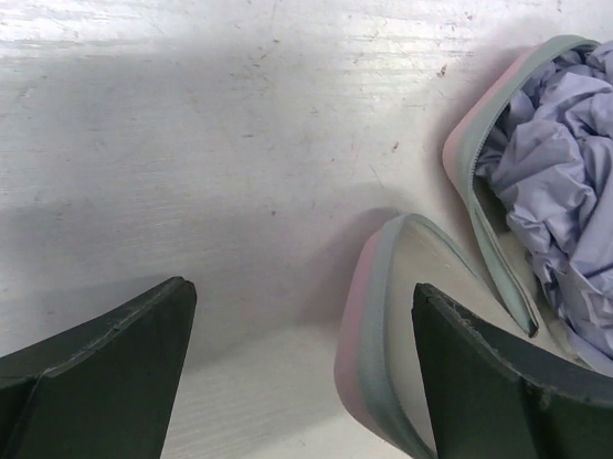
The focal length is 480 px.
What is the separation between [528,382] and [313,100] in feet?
0.370

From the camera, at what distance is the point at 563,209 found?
17.6 centimetres

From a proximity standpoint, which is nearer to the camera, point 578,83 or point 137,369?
point 137,369

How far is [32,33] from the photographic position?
0.395 ft

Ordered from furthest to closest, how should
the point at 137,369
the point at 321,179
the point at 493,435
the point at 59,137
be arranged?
the point at 321,179 > the point at 59,137 > the point at 137,369 > the point at 493,435

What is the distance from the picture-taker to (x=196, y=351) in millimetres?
159

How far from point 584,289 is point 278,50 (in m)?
0.149

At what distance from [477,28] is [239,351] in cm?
14.9

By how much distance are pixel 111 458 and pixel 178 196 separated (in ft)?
0.248

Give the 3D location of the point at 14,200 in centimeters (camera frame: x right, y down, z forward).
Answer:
(-7.7, -0.8, 12.7)

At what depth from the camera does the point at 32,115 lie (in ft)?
0.407

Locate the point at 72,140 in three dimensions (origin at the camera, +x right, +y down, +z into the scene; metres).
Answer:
(-0.063, -0.024, 0.130)

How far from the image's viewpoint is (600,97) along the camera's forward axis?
0.171m

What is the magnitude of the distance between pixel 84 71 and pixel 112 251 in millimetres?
50

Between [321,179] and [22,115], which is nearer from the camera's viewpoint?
[22,115]

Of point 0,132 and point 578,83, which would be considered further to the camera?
point 578,83

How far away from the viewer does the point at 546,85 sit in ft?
0.613

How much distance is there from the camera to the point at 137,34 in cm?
13.1

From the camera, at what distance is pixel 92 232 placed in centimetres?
13.7

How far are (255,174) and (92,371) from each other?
3.31 inches

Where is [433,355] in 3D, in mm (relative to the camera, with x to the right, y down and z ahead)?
(32, 32, 121)

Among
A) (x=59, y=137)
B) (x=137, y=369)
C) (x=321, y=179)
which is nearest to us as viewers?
(x=137, y=369)

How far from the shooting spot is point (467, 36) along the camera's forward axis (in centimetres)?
17.9
